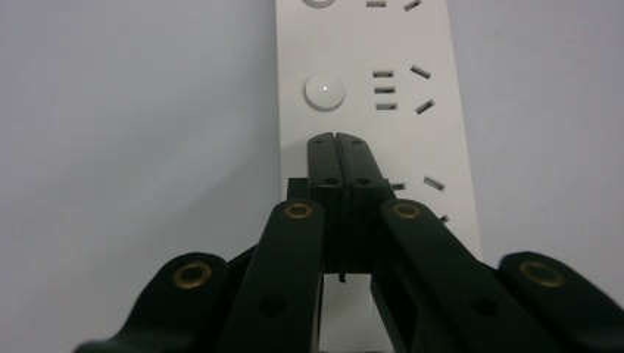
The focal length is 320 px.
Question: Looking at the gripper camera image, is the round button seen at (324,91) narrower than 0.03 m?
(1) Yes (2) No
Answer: (1)

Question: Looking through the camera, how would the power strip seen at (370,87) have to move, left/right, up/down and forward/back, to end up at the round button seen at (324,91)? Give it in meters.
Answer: left: 0.017 m; down: 0.002 m; back: 0.003 m

